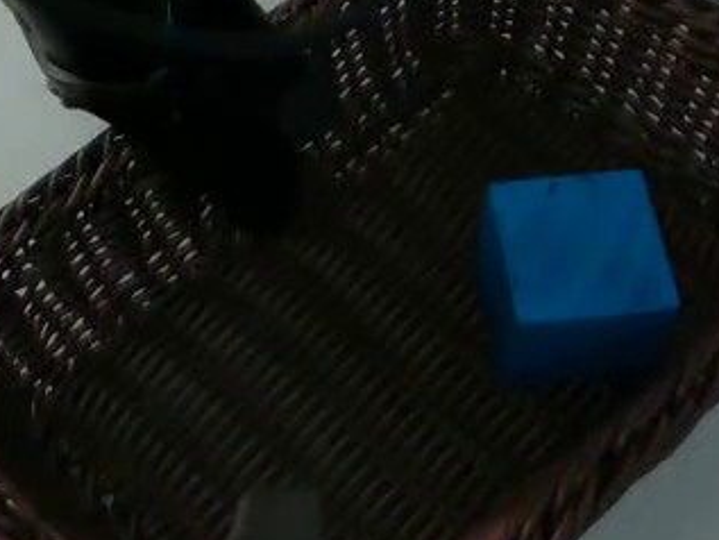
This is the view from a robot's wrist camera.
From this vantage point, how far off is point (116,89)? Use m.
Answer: Its depth is about 0.386 metres.
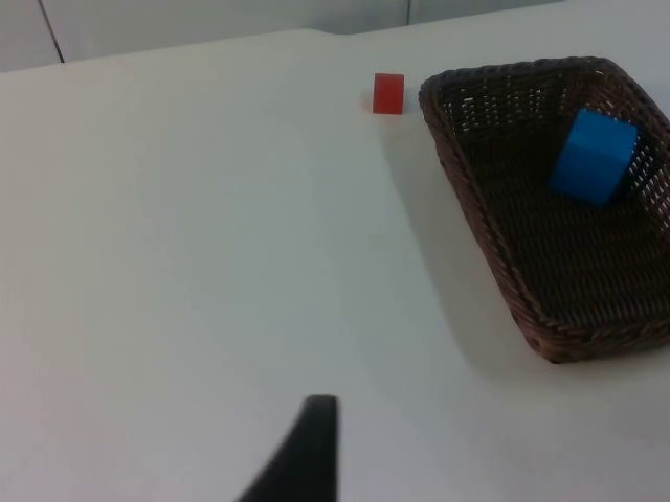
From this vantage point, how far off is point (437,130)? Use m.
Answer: Its depth is about 0.515 metres.
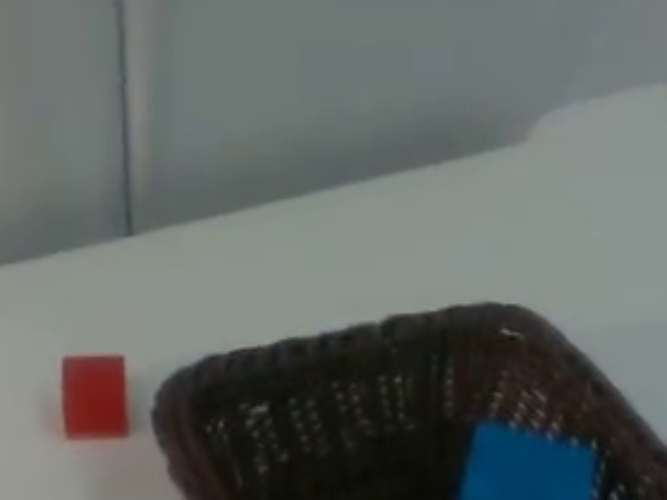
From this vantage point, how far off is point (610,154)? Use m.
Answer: Its depth is about 0.922 metres.
